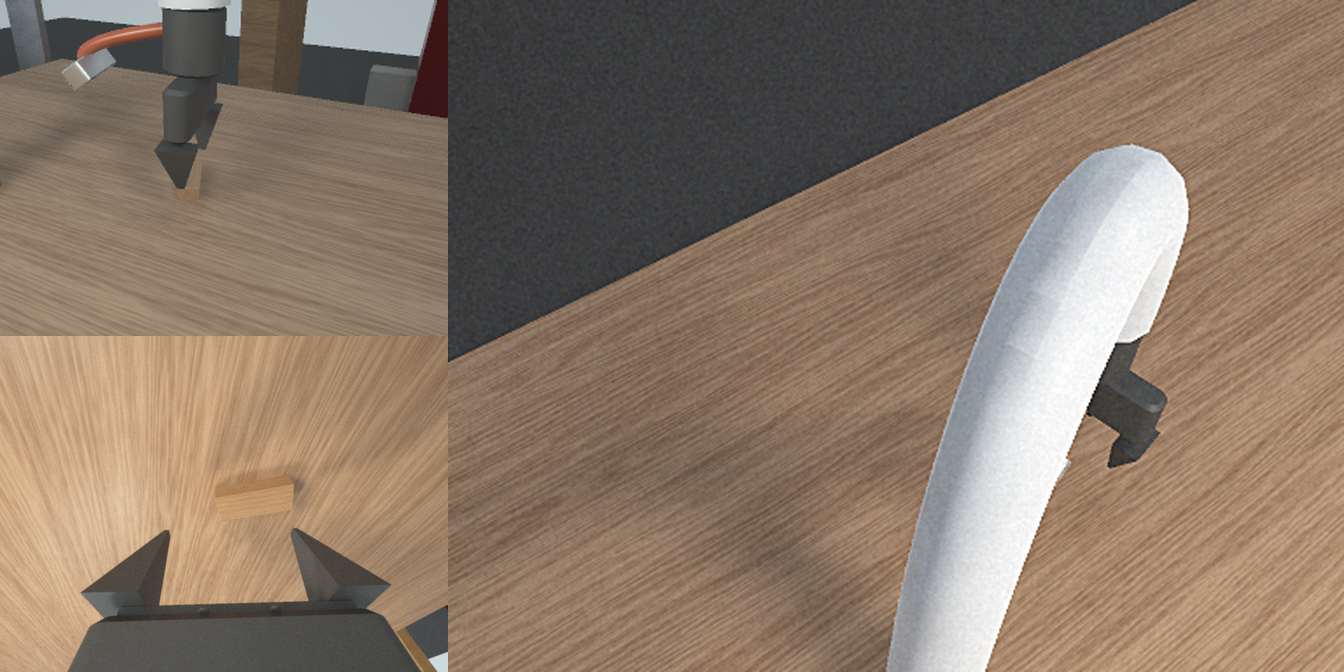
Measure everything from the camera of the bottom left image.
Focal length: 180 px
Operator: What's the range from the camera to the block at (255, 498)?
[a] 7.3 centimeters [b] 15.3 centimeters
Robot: b
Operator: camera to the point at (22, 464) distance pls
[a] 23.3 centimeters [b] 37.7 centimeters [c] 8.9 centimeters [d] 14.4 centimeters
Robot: d
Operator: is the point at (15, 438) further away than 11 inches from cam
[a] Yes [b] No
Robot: b
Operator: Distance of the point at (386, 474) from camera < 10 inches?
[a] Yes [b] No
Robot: a
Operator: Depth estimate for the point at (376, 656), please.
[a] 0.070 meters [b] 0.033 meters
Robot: a
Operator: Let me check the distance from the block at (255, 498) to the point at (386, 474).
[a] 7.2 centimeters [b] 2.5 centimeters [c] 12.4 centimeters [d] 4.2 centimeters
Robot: c
